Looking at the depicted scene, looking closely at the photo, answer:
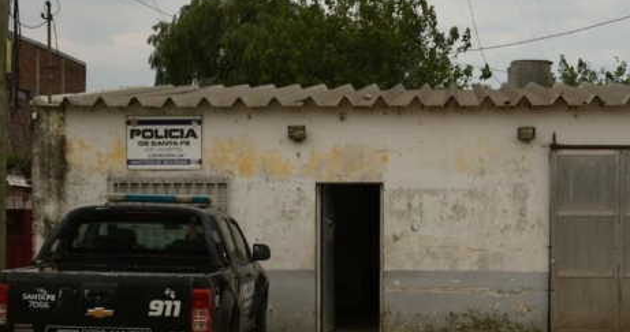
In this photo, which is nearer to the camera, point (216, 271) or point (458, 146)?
point (216, 271)

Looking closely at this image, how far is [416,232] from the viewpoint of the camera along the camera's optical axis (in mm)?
12412

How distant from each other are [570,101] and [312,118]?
11.6 feet

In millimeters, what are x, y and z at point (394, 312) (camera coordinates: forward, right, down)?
(12406, 1098, 2029)

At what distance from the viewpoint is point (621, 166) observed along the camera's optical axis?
39.4ft

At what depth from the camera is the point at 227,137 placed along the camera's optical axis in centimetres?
1270

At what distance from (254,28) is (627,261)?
83.3ft

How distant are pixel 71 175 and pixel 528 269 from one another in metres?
6.52

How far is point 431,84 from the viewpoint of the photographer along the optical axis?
99.9ft

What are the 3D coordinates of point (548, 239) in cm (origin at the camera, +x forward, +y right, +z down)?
(1215, 320, 101)

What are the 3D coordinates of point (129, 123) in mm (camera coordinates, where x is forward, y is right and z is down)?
(12857, -2595, -591)

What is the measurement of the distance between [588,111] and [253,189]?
15.6ft

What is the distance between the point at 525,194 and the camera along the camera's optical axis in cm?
1222

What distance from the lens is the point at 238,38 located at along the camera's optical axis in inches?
1415

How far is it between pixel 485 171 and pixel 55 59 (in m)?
30.5

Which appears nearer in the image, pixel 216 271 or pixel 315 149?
pixel 216 271

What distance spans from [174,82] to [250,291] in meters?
29.6

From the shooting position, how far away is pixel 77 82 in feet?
138

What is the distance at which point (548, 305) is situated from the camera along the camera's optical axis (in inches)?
476

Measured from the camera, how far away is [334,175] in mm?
12522

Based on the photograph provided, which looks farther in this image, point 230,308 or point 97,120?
point 97,120
